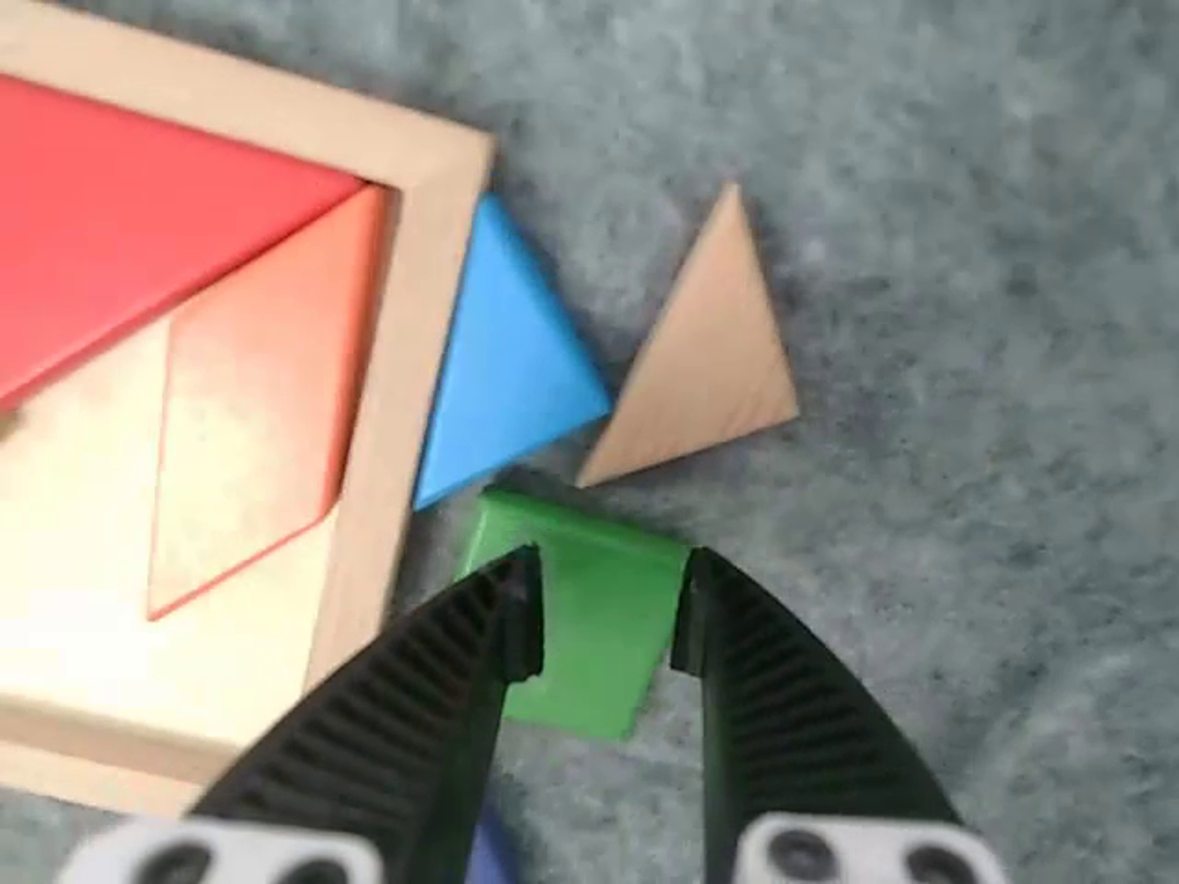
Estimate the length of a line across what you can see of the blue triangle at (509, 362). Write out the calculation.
True size ≈ 2.3 cm
Edges: (446, 349), (602, 383)
Size in pixels = √((602 - 446)² + (383 - 349)²) = 160 px
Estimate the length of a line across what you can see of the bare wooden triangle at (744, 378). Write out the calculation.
True size ≈ 2.4 cm
Edges: (650, 330), (796, 405)
Size in pixels = √((796 - 650)² + (405 - 330)²) = 164 px
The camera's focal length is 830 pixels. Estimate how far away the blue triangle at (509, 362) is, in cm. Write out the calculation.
Depth = focal length × true size / size in pixels = 830 × 2.3 / 160 = 11.9 cm
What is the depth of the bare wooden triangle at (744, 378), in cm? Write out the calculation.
Depth = focal length × true size / size in pixels = 830 × 2.4 / 164 = 12.1 cm
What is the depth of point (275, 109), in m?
0.108
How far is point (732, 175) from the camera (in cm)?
11.8
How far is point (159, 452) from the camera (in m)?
0.123
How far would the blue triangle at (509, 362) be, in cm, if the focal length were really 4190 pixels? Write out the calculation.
Depth = focal length × true size / size in pixels = 4190 × 2.3 / 160 = 60.2 cm
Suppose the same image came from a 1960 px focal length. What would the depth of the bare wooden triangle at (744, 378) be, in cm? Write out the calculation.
Depth = focal length × true size / size in pixels = 1960 × 2.4 / 164 = 28.7 cm
